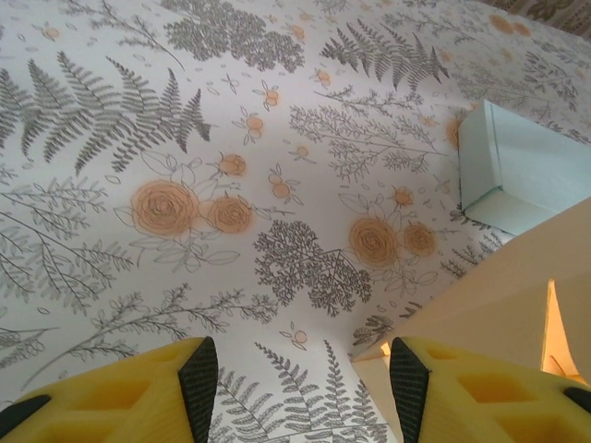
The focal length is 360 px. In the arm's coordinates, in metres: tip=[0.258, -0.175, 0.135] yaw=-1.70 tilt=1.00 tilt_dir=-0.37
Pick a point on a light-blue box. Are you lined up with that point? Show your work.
Light-blue box: pixel (524, 173)
Going straight down, the gripper lands at: (227, 387)
Offset right in the picture ≈ 0.220 m
Offset up in the picture ≈ 0.161 m
Picture right, in the arm's axes = (cos(yaw), sin(yaw)) = (cos(-1.70), sin(-1.70)) = (-0.129, -0.992)
Picture up, in the arm's axes = (-sin(yaw), cos(yaw)) = (0.992, -0.129)
Move = offset right · picture right + offset up · picture up = 0.220 · (-0.129, -0.992) + 0.161 · (0.992, -0.129) = (0.131, -0.239) m
Goal = tip + move = (0.258, -0.175) + (0.131, -0.239) = (0.389, -0.414) m
Length of the move = √(0.131² + (-0.239)²) = 0.273 m
Lined up (within 0.02 m)? 0.273 ≥ 0.02, so no
